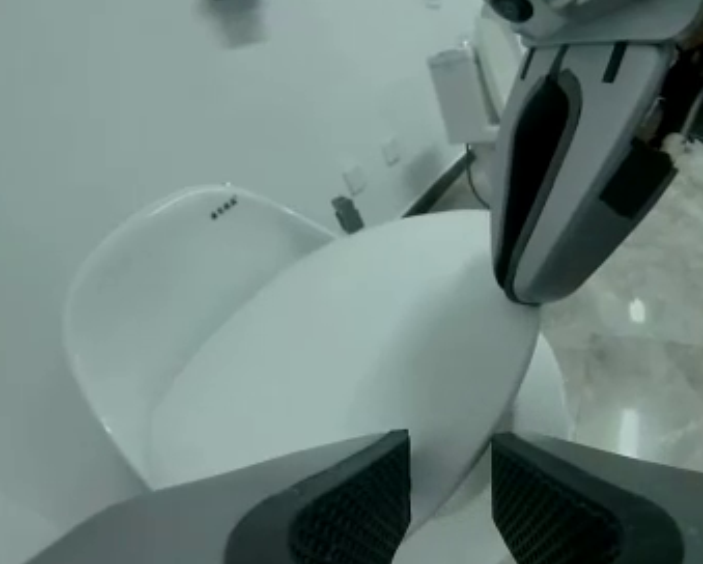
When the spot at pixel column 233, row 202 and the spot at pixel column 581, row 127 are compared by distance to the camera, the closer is the spot at pixel column 581, row 127.
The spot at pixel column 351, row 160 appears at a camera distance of 1076 millimetres.
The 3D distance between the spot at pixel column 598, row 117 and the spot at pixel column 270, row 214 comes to 486 millimetres.
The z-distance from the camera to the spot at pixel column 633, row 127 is 58 millimetres.
